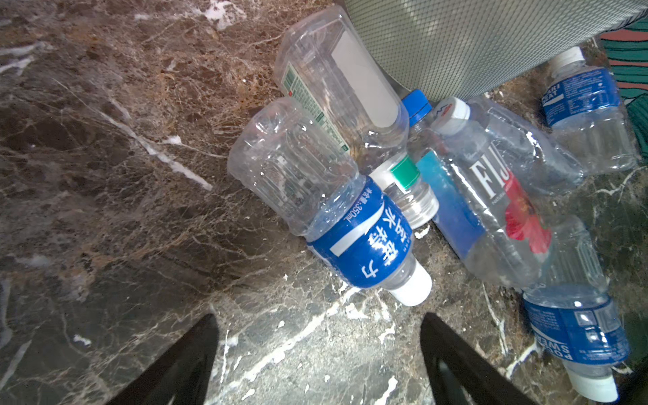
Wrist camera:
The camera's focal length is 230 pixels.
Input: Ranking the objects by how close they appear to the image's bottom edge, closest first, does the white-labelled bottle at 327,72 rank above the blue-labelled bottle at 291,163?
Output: no
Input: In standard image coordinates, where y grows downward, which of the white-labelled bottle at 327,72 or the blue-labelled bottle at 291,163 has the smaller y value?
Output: the white-labelled bottle
